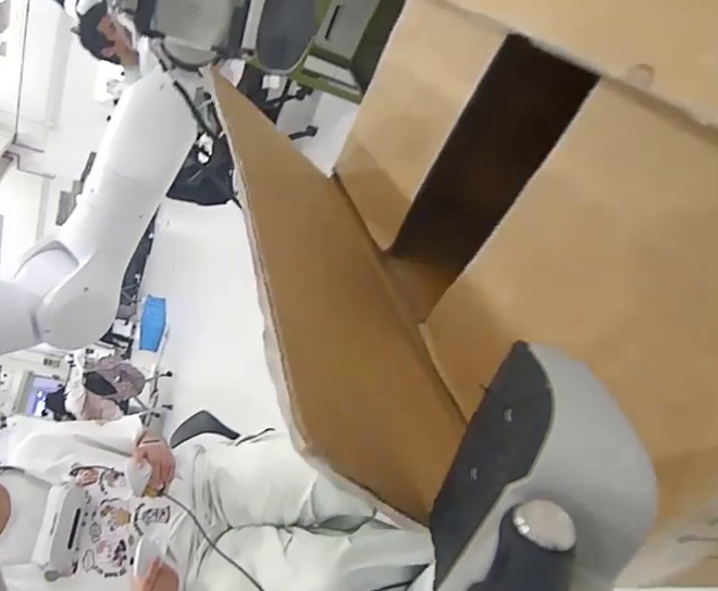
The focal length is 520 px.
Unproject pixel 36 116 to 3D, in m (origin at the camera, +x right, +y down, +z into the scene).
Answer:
(-3.859, -2.212, 5.792)

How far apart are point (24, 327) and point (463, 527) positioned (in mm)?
555

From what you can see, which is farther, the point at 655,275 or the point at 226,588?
the point at 226,588

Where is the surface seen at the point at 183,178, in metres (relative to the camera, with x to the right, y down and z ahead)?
(-0.887, -0.592, 2.563)

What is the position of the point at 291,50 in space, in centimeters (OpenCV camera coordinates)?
(-4.7, -16.3, 36.1)

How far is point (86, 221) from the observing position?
1.683 feet

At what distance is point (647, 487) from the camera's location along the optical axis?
8.2 cm

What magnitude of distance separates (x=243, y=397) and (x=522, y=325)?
2474 mm

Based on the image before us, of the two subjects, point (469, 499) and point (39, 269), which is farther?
point (39, 269)

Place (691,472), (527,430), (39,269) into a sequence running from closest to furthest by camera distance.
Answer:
(527,430) < (691,472) < (39,269)

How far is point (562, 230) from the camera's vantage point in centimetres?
19.1

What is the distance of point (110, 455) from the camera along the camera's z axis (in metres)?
1.000

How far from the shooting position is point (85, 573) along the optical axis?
0.876m

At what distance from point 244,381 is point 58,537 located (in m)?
1.741

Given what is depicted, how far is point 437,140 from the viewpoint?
0.906ft

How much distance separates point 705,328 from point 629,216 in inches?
1.60

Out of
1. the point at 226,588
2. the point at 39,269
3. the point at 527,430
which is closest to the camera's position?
the point at 527,430

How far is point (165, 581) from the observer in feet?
2.885

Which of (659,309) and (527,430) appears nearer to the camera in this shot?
(527,430)

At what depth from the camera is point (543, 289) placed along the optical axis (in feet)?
0.633

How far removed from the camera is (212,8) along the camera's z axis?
37.2 centimetres

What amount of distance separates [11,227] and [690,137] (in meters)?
6.889

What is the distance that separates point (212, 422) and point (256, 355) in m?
1.456
